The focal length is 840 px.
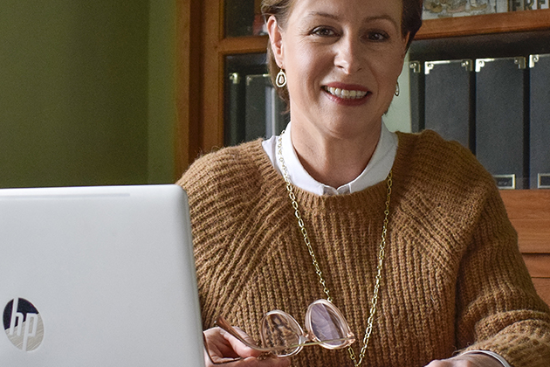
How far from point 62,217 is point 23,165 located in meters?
1.57

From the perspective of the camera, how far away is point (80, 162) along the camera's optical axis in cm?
233

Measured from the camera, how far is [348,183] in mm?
1364

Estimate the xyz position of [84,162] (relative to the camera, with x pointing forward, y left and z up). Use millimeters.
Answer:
(2339, 508, 56)

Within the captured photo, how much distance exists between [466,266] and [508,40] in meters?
0.83

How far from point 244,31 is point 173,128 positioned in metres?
0.43

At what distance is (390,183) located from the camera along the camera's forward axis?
135cm

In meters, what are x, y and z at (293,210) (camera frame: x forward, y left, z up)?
(1.33, -0.03, -0.04)

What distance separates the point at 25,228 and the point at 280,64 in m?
0.91

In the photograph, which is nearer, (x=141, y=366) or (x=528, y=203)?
(x=141, y=366)

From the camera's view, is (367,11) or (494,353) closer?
(494,353)

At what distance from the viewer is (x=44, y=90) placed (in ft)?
7.26

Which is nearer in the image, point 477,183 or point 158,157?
point 477,183

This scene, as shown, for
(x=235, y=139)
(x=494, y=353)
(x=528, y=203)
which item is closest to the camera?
(x=494, y=353)

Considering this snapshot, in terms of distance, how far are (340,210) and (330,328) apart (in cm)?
38

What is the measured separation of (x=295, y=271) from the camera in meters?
1.28

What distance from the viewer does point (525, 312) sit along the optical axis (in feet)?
3.73

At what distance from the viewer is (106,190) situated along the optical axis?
1.99 feet

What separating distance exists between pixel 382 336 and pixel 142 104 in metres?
1.50

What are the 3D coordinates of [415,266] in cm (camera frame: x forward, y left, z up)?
(125, -21, -12)

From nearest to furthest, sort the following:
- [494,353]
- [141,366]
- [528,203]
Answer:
[141,366], [494,353], [528,203]

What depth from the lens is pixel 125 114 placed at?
8.14 feet

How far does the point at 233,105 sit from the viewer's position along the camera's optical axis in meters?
2.25
